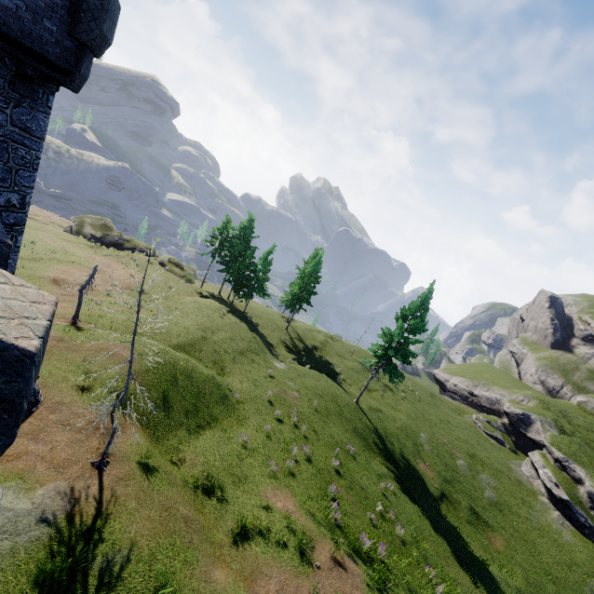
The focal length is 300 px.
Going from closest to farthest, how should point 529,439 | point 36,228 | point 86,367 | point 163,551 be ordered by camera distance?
point 163,551, point 86,367, point 529,439, point 36,228

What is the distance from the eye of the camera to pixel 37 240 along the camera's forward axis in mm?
40835

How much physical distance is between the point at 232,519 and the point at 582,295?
97776 millimetres

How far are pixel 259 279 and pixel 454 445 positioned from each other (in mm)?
32141

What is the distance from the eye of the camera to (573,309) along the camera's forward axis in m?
66.6

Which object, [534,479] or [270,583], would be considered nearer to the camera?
[270,583]

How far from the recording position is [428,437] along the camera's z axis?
1394 inches

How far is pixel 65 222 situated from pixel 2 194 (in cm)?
7753

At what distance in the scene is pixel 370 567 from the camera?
1482 cm

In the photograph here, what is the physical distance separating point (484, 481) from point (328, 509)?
1049 inches

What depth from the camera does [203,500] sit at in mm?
13763

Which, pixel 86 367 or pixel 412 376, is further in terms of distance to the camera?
pixel 412 376

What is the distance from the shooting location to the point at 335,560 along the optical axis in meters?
13.5

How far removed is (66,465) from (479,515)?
1352 inches

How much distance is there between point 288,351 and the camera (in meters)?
40.9

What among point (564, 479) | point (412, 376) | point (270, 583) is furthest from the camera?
point (412, 376)

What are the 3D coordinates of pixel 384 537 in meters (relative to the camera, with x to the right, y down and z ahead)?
(5.31, 14.56, 17.99)

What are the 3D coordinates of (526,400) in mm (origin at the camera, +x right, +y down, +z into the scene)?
(36233, 16440, 47063)

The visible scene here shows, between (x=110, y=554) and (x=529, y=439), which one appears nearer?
(x=110, y=554)

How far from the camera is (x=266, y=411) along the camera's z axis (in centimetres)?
2298

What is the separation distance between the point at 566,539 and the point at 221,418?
3612 cm

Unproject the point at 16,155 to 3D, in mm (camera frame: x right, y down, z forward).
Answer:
(-8992, -4508, 9539)

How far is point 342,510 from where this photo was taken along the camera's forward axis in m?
17.6
